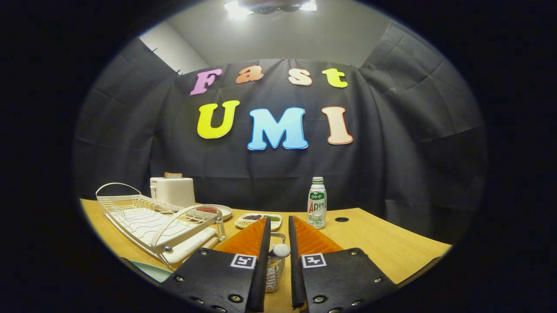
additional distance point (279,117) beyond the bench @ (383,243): 59.7 cm
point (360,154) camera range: 76.6 cm
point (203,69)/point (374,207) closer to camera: point (374,207)
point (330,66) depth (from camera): 90.3 cm
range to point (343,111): 81.5 cm
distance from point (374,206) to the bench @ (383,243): 58.2 cm
